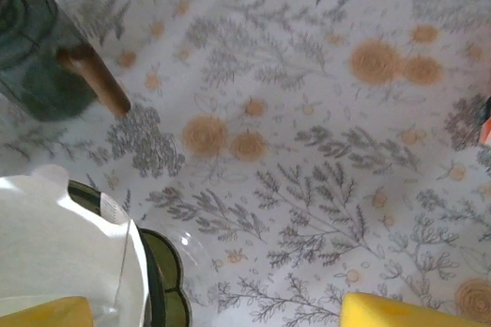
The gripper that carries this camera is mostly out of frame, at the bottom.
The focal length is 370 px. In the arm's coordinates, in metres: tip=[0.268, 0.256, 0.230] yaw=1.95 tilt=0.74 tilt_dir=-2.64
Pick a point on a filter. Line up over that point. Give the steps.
Filter: pixel (31, 248)
Spot straight below the gripper: (245, 293)
Gap right in the image ≈ -0.085 m
Gap up in the image ≈ 0.023 m
Image right, in the arm's axes = (cos(yaw), sin(yaw)) = (cos(1.95), sin(1.95)) = (-0.370, 0.929)
Image up, in the arm's axes = (-sin(yaw), cos(yaw)) = (-0.929, -0.370)
Move = gap right × image right + gap up × image up = -0.085 × (-0.370, 0.929) + 0.023 × (-0.929, -0.370) = (0.010, -0.087) m
Goal = tip + move = (0.268, 0.256) + (0.010, -0.087) = (0.278, 0.169) m
Distance to move = √(0.010² + (-0.087)²) = 0.088 m
Already lined up (within 0.02 m)? 0.088 ≥ 0.02, so no
